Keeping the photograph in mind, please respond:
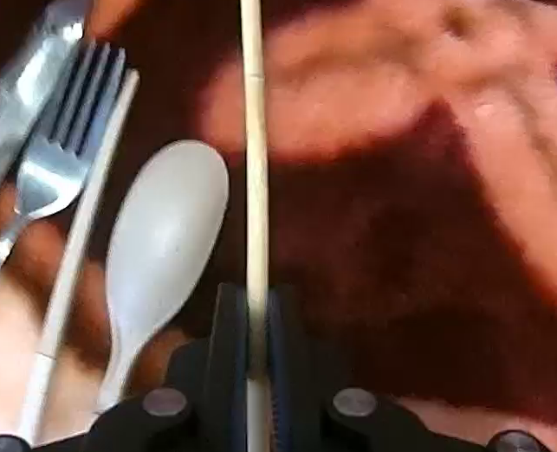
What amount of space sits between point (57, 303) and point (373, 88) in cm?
10.9

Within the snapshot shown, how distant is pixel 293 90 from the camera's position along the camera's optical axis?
0.500 ft

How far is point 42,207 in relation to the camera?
14.8cm

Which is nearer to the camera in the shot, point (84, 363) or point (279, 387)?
point (279, 387)

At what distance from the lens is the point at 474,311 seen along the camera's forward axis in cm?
13.5

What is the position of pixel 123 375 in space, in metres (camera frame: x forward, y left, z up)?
(0.133, 0.040, -0.040)

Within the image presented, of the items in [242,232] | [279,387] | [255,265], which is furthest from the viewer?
[242,232]

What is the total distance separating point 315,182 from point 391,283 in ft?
0.11

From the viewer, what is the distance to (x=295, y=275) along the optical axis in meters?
0.14

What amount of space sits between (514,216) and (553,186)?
0.053 ft

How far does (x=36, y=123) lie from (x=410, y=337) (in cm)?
12.7

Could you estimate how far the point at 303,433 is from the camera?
0.08 metres

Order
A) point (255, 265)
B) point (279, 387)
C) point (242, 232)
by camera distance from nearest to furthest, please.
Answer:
1. point (279, 387)
2. point (255, 265)
3. point (242, 232)

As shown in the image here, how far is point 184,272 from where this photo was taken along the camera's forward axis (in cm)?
13.5

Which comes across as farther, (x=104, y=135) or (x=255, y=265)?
(x=104, y=135)

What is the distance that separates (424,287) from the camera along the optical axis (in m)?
0.14

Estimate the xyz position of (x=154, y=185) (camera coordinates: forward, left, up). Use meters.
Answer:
(0.143, 0.034, 0.011)

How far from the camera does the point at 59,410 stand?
0.13m

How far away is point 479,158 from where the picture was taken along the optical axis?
14.4 cm

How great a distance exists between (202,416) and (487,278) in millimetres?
89

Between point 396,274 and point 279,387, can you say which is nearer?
point 279,387

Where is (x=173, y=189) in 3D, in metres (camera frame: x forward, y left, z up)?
(0.142, 0.028, 0.010)
